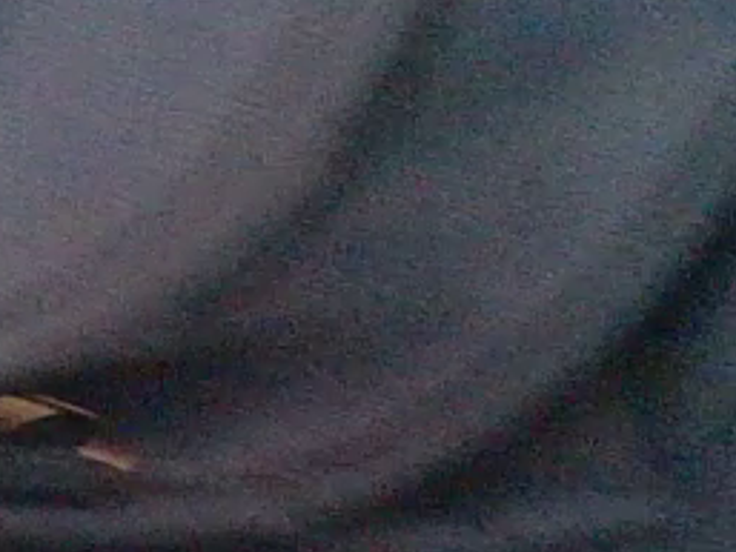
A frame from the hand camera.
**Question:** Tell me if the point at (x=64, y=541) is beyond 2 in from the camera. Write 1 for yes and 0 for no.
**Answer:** 1

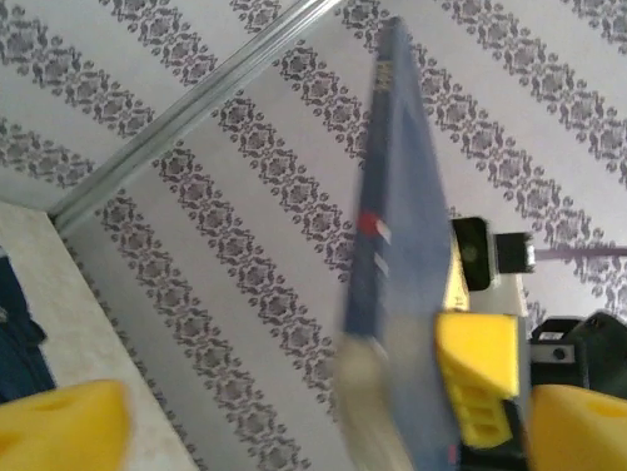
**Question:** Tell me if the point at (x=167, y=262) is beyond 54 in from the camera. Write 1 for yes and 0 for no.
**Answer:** 0

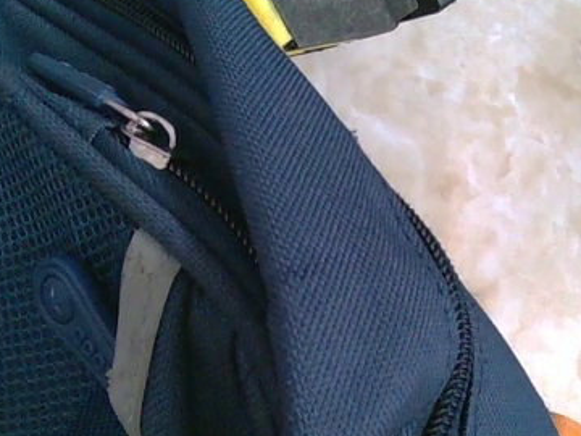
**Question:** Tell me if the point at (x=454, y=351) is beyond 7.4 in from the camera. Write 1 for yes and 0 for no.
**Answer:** 0

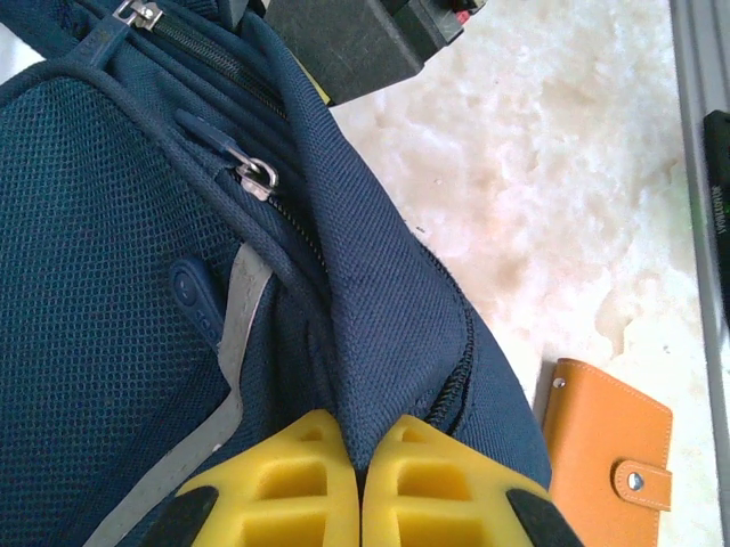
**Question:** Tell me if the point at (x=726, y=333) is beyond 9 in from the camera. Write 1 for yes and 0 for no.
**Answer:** 1

